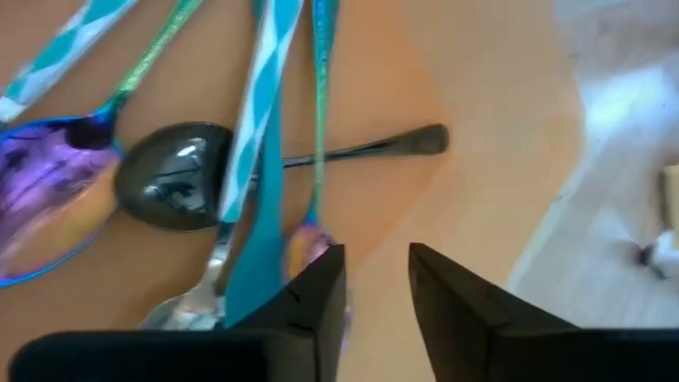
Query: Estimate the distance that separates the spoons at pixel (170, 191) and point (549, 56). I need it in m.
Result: 0.314
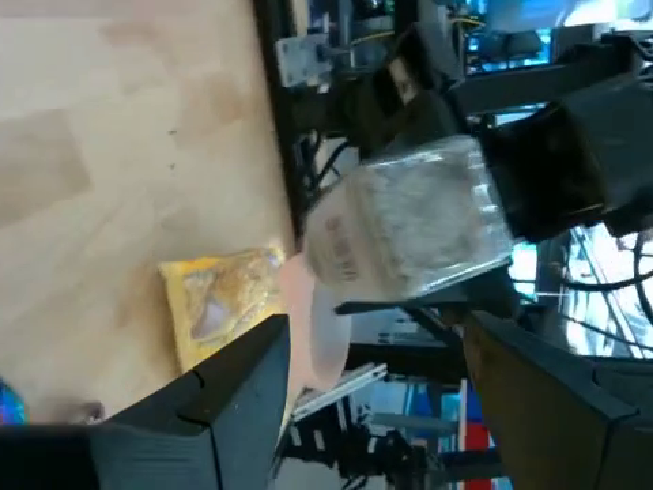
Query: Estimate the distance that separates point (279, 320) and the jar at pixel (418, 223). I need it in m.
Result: 0.072
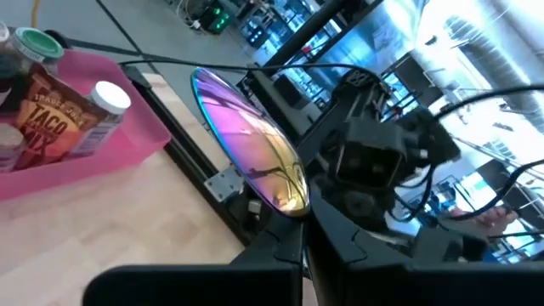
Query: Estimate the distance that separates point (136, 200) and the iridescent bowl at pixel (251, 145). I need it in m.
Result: 0.389
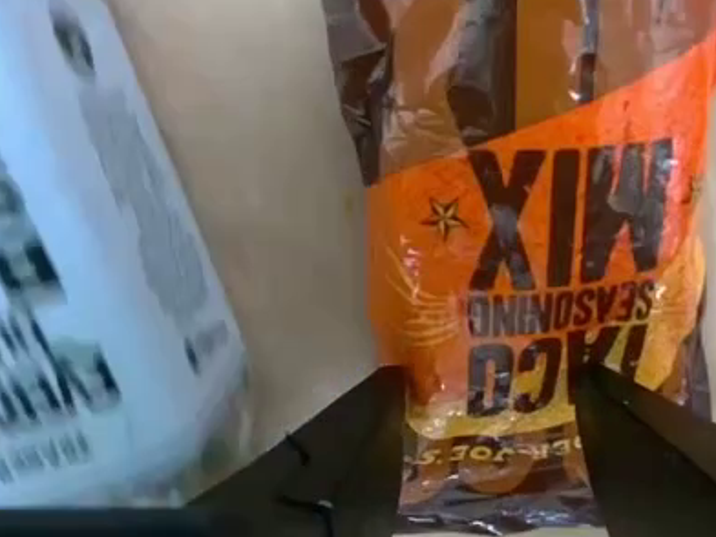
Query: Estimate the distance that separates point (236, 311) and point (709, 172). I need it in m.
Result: 0.098
